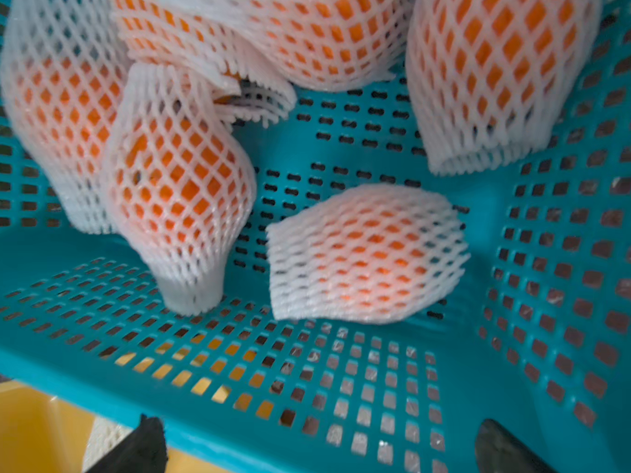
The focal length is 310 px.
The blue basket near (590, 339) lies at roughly 112 mm from the camera.
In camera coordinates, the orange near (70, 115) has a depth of 164 mm.
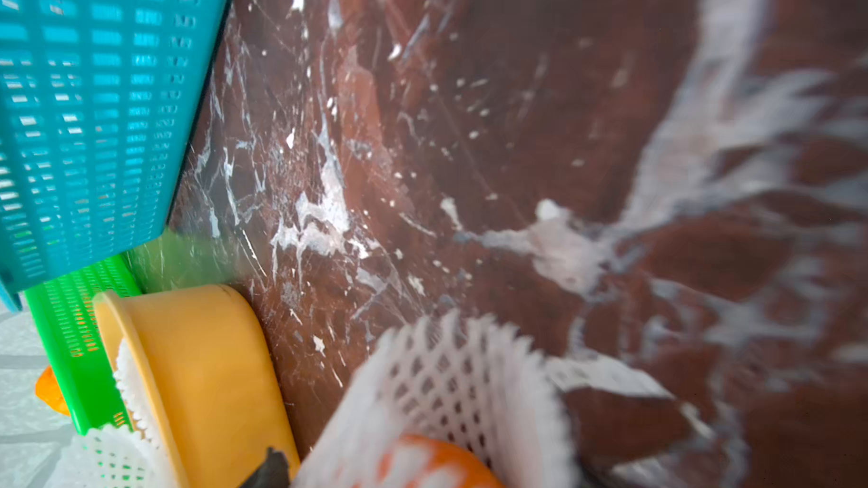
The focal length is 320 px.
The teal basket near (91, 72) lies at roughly 141 mm from the camera.
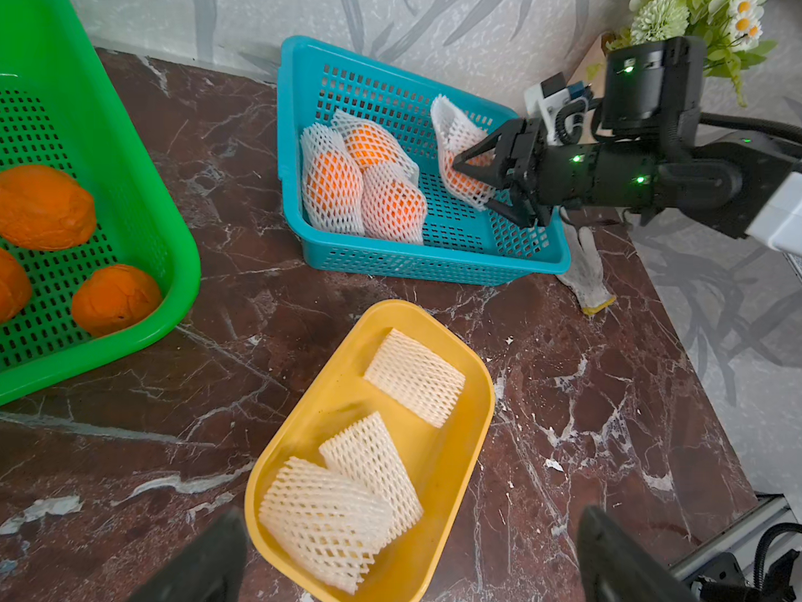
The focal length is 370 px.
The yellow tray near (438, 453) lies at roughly 399 mm from the camera.
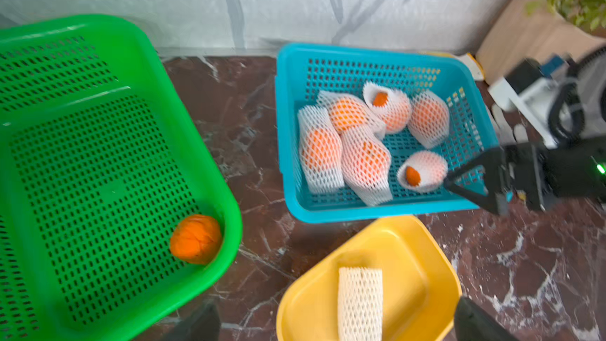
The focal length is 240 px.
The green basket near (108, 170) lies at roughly 338 mm from the camera.
